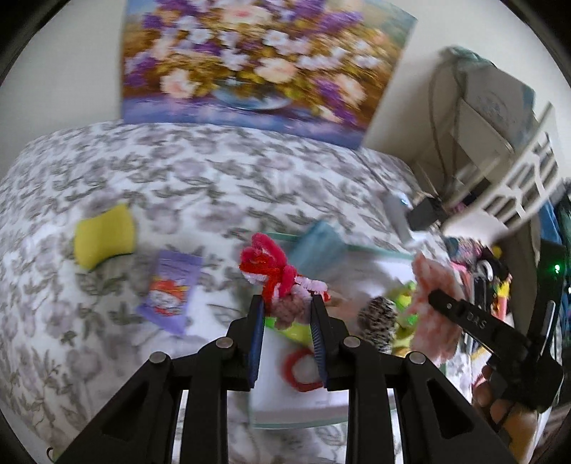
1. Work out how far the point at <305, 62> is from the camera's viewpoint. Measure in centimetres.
31.4 cm
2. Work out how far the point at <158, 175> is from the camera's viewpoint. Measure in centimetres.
30.1 cm
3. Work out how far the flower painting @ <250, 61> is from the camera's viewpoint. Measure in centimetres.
30.6 cm
